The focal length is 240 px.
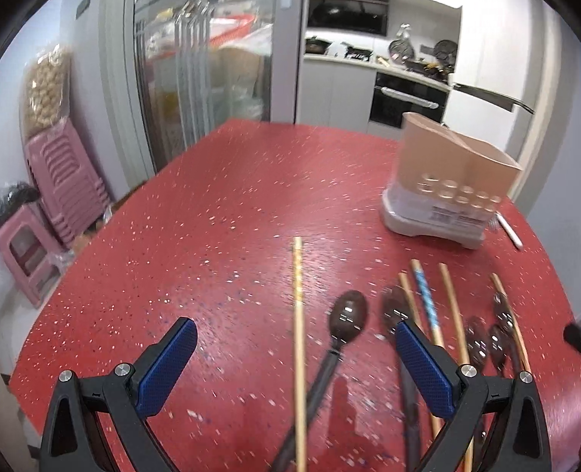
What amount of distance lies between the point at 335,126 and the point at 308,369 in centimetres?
210.8

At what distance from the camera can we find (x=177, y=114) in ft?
2.441

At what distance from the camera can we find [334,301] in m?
0.208

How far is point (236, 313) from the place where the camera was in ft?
0.645

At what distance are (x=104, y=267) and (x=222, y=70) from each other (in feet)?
2.356

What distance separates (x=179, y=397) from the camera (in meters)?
0.136

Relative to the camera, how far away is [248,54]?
0.606 meters

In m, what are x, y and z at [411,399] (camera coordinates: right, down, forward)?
(0.096, 0.128, 0.136)

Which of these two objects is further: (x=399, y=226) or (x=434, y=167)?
(x=399, y=226)

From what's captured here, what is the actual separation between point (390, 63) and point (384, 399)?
251.2 cm

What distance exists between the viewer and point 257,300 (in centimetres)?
20.7

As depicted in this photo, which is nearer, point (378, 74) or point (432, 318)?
point (432, 318)

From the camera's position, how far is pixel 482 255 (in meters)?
0.261

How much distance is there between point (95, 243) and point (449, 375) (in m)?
0.388

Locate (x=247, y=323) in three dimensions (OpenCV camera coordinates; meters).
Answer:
(-0.037, 0.074, 0.190)

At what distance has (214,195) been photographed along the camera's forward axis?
329 millimetres

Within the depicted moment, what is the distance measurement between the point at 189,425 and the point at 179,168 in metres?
0.408

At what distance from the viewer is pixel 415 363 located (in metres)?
0.078

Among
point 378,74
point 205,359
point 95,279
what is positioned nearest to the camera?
point 205,359

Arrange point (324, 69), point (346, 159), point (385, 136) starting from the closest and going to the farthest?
point (346, 159), point (324, 69), point (385, 136)

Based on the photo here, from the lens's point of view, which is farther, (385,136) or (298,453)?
(385,136)

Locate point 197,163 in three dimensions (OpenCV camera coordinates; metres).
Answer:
(-0.177, -0.139, 0.410)

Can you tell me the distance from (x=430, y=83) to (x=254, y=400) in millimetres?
2117
